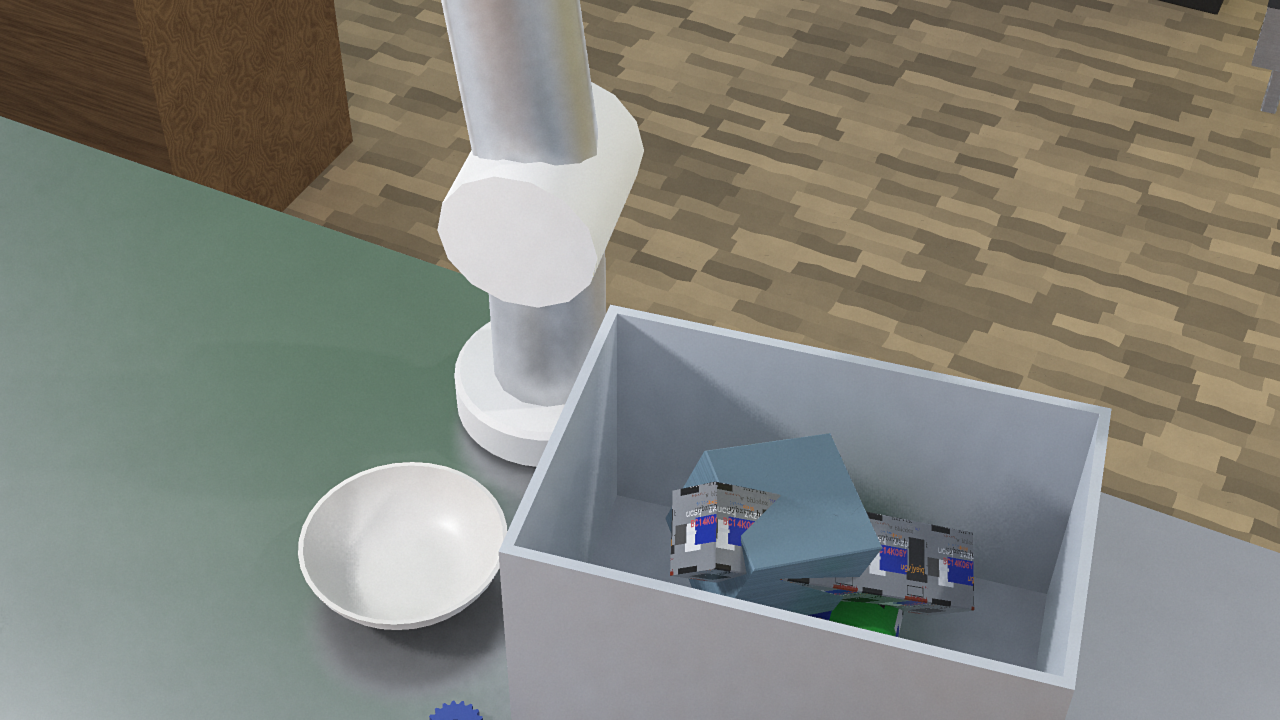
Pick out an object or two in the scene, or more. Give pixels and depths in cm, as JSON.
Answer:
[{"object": "box", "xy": [794, 524], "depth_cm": 91.9}]

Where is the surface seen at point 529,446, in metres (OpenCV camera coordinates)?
(-0.075, 0.058, 1.140)

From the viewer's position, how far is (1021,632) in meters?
1.059

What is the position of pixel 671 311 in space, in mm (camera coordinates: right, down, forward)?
(46, -71, 2488)

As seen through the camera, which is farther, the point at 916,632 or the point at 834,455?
the point at 916,632

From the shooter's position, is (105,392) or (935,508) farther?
(105,392)

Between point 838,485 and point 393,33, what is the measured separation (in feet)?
7.288

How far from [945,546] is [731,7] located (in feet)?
7.209

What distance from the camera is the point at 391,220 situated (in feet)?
8.629

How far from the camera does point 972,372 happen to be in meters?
2.404

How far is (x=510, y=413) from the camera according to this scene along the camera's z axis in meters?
1.146

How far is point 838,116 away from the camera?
2834 millimetres

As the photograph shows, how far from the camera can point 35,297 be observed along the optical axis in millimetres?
1275

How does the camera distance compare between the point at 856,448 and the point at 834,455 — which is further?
the point at 856,448

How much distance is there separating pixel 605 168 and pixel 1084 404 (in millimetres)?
319

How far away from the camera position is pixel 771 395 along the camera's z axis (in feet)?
3.378

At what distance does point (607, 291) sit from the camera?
251.8 centimetres

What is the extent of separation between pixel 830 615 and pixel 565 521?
0.165 meters
